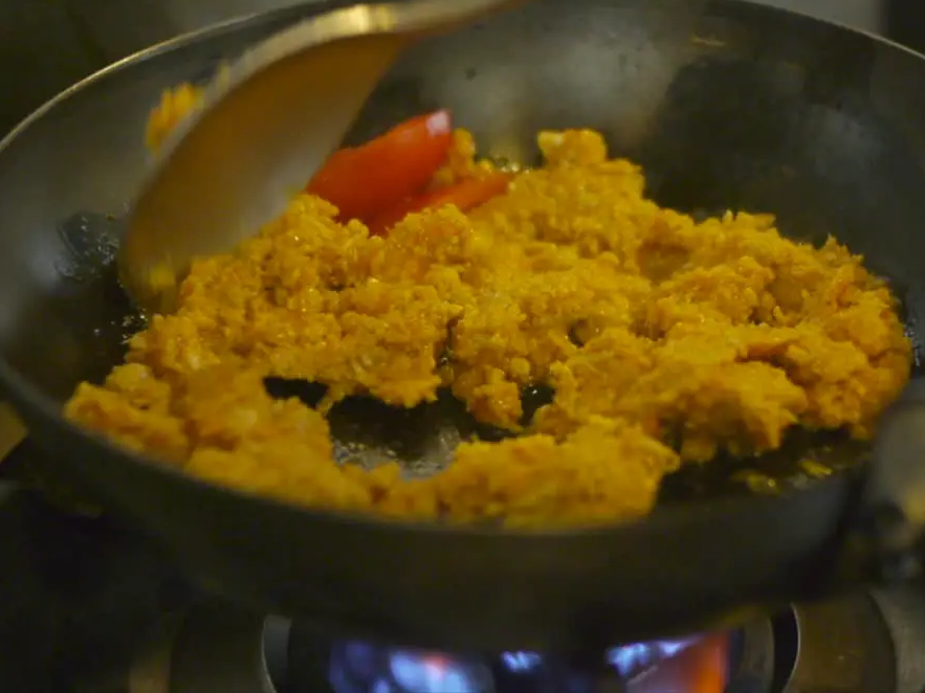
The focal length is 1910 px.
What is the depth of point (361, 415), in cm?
54.9
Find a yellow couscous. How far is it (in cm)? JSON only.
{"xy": [503, 333], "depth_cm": 55.8}
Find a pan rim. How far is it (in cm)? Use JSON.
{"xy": [426, 526], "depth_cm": 40.0}
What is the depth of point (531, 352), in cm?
56.3
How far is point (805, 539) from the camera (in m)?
0.423
